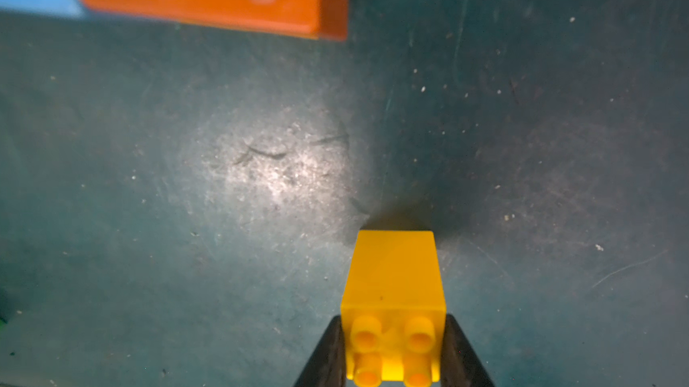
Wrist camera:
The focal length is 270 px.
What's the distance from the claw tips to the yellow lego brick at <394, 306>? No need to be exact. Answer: Approximately 2 cm.
